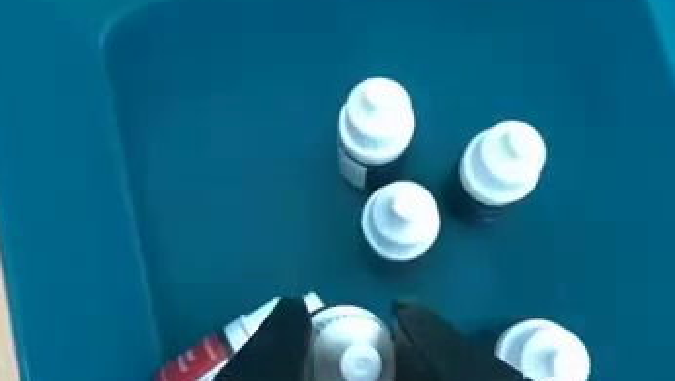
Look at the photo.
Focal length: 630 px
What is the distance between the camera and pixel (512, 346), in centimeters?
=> Around 16 centimeters.
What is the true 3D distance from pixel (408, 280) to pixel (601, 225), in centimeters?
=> About 6 centimeters.
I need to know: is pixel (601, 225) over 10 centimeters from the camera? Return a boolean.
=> true
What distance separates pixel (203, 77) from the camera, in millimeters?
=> The depth is 194 millimeters.
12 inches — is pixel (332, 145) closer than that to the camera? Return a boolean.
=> true
